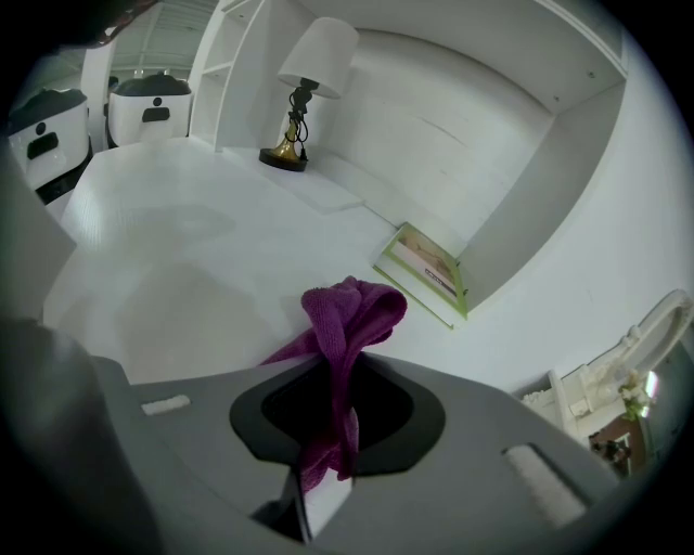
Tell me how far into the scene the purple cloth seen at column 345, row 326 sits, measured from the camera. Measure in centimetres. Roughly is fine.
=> Depth: 10cm.
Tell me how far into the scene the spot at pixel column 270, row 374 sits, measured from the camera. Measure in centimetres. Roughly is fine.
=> Depth: 7cm.
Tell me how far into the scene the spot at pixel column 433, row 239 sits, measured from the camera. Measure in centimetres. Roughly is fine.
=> Depth: 39cm.
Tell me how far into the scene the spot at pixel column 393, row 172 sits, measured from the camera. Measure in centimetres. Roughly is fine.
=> Depth: 38cm.
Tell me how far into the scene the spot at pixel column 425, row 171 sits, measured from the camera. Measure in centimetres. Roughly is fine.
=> Depth: 35cm.
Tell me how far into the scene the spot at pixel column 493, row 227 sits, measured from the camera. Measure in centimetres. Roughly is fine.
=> Depth: 27cm.
